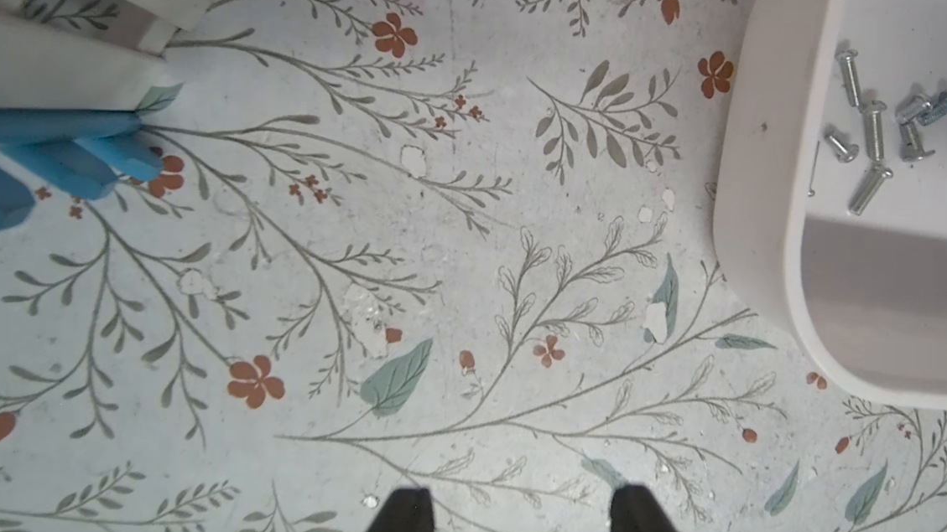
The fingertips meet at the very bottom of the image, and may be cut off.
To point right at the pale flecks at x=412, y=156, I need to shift 1.7 in to the left and 0.3 in up.
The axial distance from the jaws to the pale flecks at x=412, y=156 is 5.1 in.
